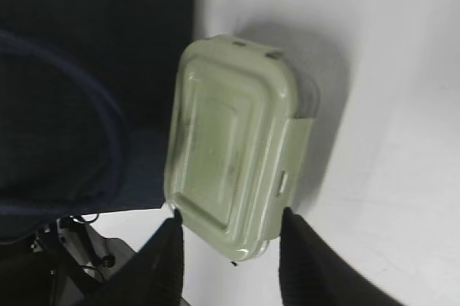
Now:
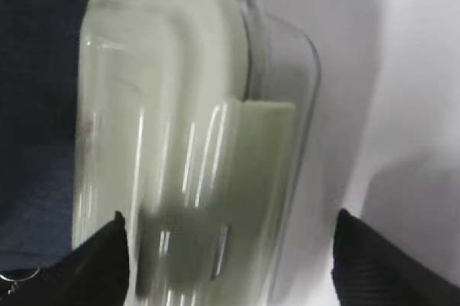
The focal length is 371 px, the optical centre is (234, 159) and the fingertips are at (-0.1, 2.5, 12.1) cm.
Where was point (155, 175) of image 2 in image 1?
[247, 151]
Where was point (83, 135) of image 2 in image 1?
[182, 126]
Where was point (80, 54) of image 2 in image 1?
[183, 81]
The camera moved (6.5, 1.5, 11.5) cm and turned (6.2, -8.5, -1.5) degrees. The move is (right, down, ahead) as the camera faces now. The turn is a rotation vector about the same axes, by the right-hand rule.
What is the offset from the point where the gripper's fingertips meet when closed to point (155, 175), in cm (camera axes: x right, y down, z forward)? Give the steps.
Match in image 1: (247, 151)
Lens distortion: small
With the camera's turn undone = (247, 151) rotated by (-6.2, 8.5, 1.5) degrees = (303, 193)
Disparity in x = 303 - 155 = 148 px
Pixels from centre = 303 - 234 = 69 px
Depth = (focal length · move right - pixels from centre · move ahead) / disparity = (371 · 6.5 - 69 · 11.5) / 148 = (2411.5 - 793.5) / 148 = 1618 / 148 = 10.9 cm
Right of the camera = (x - centre x) · depth / focal length = (155 - 234) · 10.9 / 371 = -2.3 cm
Down from the camera = (y - centre y) · depth / focal length = (175 - 159) · 10.9 / 371 = 0.5 cm
Offset = (right, down, depth) - fingertips = (-2.3, 0.5, 10.9) - (-0.1, 2.5, 12.1) = (-2.2, -2.0, -1.2) cm
If I closed now, would that point be between the fingertips? no
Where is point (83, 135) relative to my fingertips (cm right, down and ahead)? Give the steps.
Match in image 1: (182, 126)
Lens distortion: small
With the camera's turn undone = (182, 126) rotated by (-6.2, 8.5, 1.5) degrees = (238, 166)
Disparity in x = 238 - 83 = 155 px
Pixels from centre = 238 - 234 = 4 px
Depth = (focal length · move right - pixels from centre · move ahead) / disparity = (371 · 6.5 - 4 · 11.5) / 155 = (2411.5 - 46) / 155 = 2365.5 / 155 = 15.3 cm
Right of the camera = (x - centre x) · depth / focal length = (83 - 234) · 15.3 / 371 = -6.2 cm
Down from the camera = (y - centre y) · depth / focal length = (135 - 159) · 15.3 / 371 = -1.0 cm
Offset = (right, down, depth) - fingertips = (-6.2, -1.0, 15.3) - (-0.1, 2.5, 12.1) = (-6.1, -3.5, 3.2) cm
If I closed now, would that point be between the fingertips? no
